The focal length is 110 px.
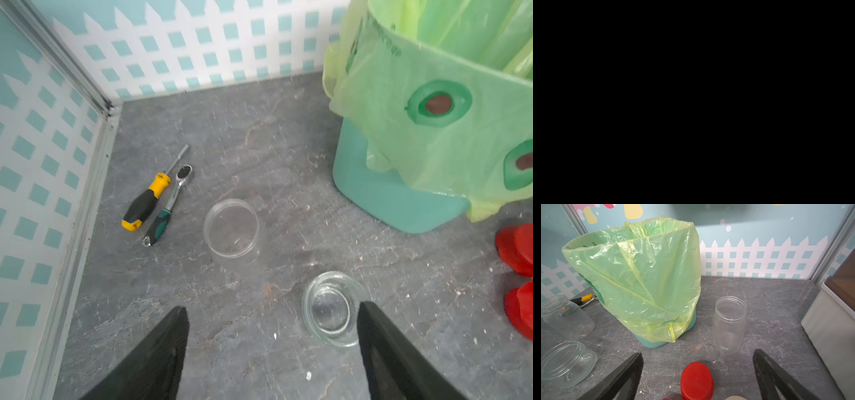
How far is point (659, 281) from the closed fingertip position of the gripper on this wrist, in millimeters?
137

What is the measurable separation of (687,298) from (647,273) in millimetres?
97

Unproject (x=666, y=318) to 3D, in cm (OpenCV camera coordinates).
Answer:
(-6.3, 3.8, 23.6)

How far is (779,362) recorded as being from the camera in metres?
0.260

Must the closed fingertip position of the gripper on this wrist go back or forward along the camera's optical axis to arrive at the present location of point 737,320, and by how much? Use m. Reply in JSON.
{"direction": "forward", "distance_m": 0.112}

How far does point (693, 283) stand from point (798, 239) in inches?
20.58

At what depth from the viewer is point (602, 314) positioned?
17.47 inches

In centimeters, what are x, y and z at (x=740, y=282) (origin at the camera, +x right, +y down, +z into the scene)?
(21.2, -7.1, 51.5)

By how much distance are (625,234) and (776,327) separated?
0.510 metres

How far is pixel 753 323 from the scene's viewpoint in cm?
34.5

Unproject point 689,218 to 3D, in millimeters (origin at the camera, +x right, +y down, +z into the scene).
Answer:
(-25, -344, 501)

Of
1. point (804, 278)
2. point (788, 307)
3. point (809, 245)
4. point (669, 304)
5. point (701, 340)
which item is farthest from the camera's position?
point (804, 278)

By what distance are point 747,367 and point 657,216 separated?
2.158 ft

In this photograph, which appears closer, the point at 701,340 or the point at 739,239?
the point at 701,340

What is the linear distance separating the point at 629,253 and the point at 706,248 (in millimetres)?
461

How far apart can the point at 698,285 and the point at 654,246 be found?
0.373ft

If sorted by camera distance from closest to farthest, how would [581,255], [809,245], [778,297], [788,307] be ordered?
[581,255] → [788,307] → [778,297] → [809,245]

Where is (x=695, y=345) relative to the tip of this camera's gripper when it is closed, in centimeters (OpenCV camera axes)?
(0.0, 7.2, 21.4)

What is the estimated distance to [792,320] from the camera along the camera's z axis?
13.44 inches

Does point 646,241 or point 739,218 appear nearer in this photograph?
point 646,241

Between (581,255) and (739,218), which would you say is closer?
(581,255)

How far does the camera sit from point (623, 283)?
17.0 centimetres

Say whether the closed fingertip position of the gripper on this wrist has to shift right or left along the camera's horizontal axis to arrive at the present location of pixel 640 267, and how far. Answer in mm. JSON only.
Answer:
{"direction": "left", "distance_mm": 84}

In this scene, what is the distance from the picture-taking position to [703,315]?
38.8 centimetres

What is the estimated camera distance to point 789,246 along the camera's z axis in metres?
0.471

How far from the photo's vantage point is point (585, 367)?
280 millimetres

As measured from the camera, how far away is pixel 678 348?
12.17 inches
